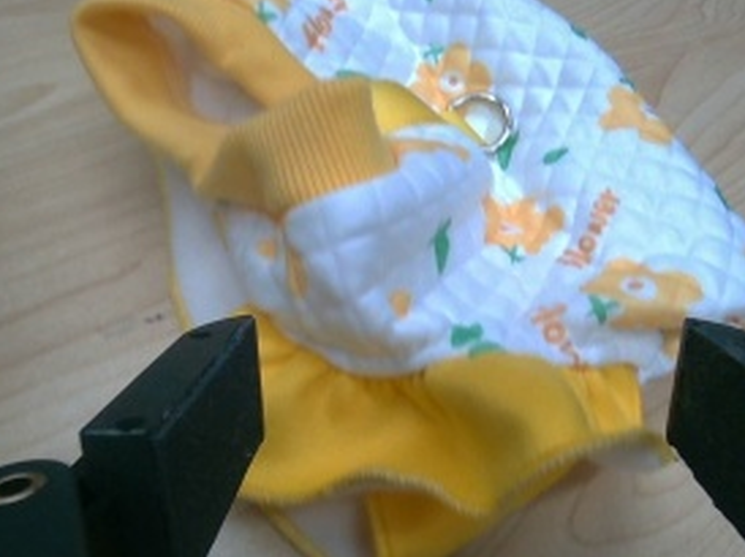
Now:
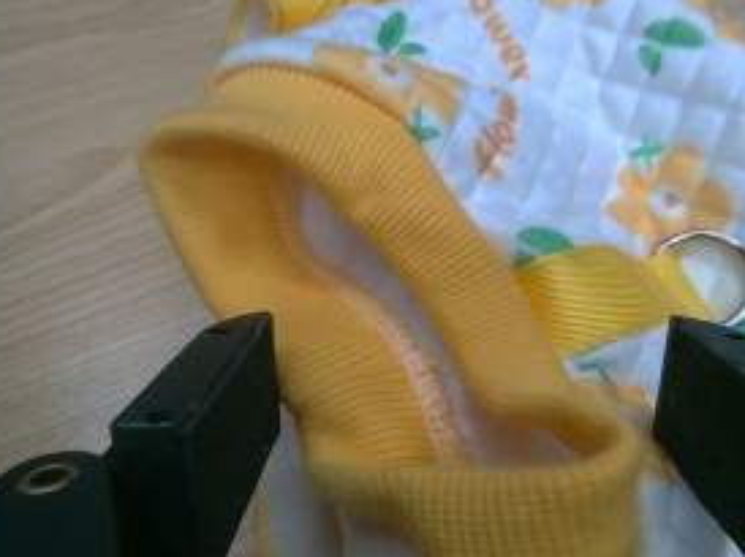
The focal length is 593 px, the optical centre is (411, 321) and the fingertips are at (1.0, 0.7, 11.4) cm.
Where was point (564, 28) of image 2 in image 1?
out of view
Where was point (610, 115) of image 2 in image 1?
[407, 32]
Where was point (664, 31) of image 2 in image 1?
out of view
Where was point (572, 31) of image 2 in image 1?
out of view
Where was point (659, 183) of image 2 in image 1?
[444, 71]
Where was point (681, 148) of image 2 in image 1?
[454, 45]
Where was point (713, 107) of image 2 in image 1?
[469, 15]
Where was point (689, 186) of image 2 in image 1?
[462, 69]
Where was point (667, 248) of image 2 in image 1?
[454, 108]
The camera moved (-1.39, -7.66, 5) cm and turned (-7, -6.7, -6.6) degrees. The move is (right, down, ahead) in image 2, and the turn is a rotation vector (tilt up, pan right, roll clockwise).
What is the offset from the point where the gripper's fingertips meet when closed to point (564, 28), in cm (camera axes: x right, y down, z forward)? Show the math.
Same point in image 1: out of view, so can't triangulate
Depth by eye ≈ 14.7 cm
Right of the camera = (x − centre x) × depth / focal length = (564 − 411) × 14.7 / 593 = 3.8 cm
Down from the camera = (y − centre y) × depth / focal length = (28 − 321) × 14.7 / 593 = -7.3 cm
From the fingertips = (right, down, depth) − fingertips = (3.8, -7.3, 14.7) − (1.0, 0.7, 11.4) = (2.8, -8.0, 3.3) cm
If I closed now, would that point be between the fingertips? no
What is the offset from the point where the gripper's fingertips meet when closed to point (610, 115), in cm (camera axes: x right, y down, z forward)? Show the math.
Same point in image 1: (407, 32)
Lens distortion: small
Without the rotation = (407, 32) rotated by (7, 6.7, 6.6) degrees = (519, -61)
Parallax in y = -61 − 115 = -176 px
Pixels from centre = -61 − 321 = -382 px
Depth = (focal length × move down − pixels from centre × move ahead) / parallax = (593 × (-7.66) − (-382) × 5) / (-176) = (-4542.38 − (-1910)) / (-176) = -2632.38 / (-176) = 15.0 cm
Right of the camera = (x − centre x) × depth / focal length = (610 − 411) × 15.0 / 593 = 5.0 cm
Down from the camera = (y − centre y) × depth / focal length = (115 − 321) × 15.0 / 593 = -5.2 cm
From the fingertips = (right, down, depth) − fingertips = (5.0, -5.2, 15.0) − (1.0, 0.7, 11.4) = (4.0, -5.9, 3.6) cm
If I closed now, would that point be between the fingertips? no
